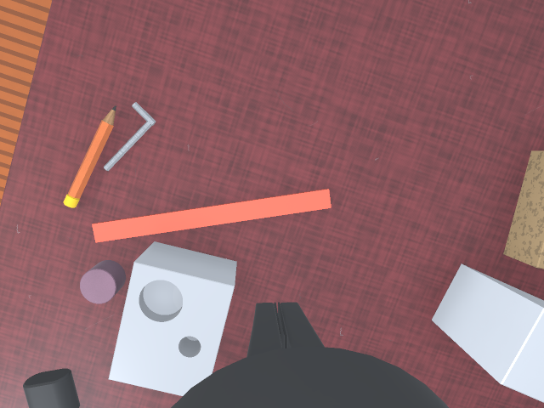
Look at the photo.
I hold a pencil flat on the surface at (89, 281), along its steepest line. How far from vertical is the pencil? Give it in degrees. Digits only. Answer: 90
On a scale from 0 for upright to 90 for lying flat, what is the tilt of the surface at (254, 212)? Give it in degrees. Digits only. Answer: 90
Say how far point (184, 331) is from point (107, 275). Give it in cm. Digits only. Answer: 8.0
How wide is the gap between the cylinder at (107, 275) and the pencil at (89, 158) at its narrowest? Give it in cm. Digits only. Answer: 5.0
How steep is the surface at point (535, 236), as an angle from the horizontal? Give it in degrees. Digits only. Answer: 90
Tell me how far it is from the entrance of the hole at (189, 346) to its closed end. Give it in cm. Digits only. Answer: 2.5
